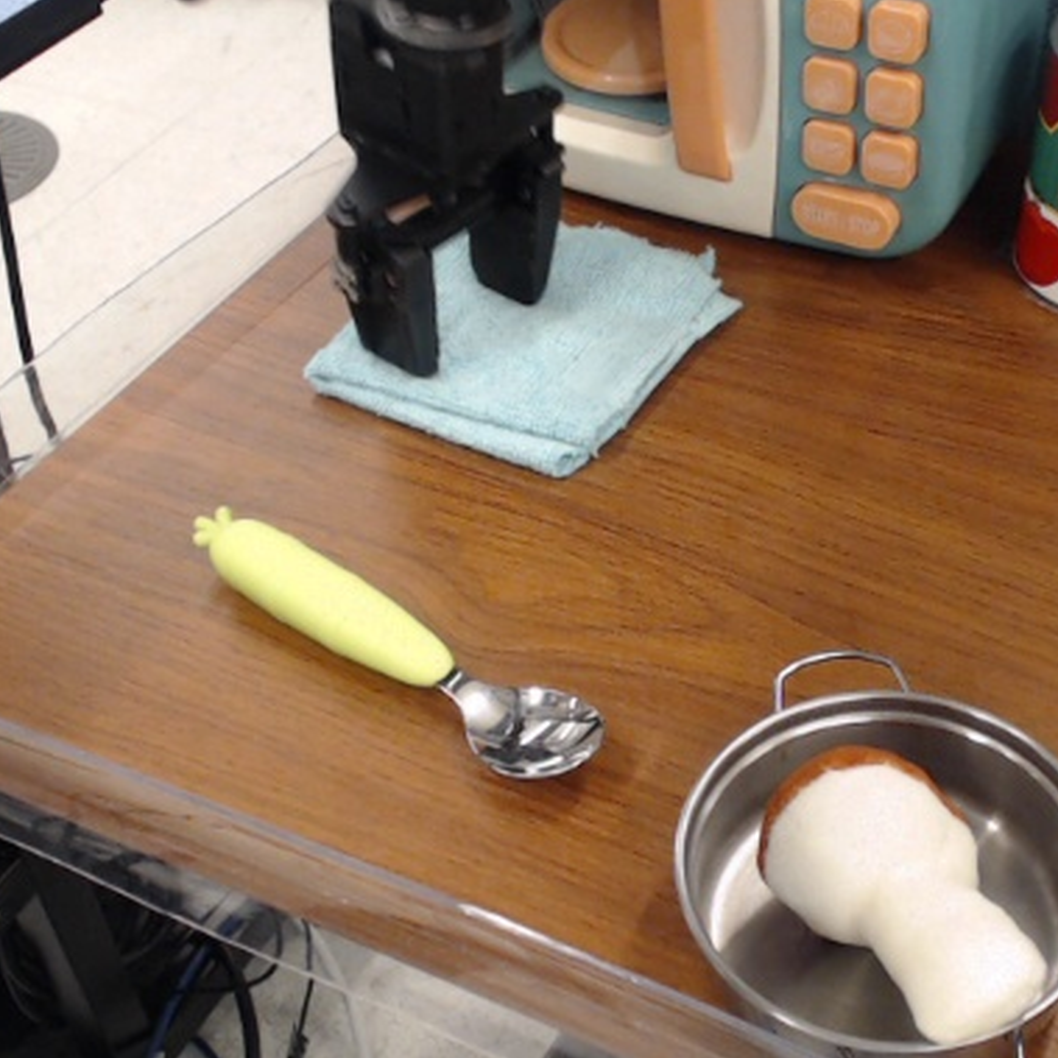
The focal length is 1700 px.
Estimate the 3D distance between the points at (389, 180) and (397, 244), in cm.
1.9
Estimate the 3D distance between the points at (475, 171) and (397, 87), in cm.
3.3
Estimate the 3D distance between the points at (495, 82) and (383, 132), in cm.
3.8
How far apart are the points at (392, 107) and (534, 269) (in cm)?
8.2
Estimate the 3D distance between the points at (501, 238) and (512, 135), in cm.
4.8
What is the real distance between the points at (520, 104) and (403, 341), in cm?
8.8
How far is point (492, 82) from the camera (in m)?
0.51
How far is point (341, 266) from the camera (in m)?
0.51
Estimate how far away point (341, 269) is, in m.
0.51
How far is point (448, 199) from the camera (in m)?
0.54
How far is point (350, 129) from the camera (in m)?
0.53
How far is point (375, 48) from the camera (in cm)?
49.9
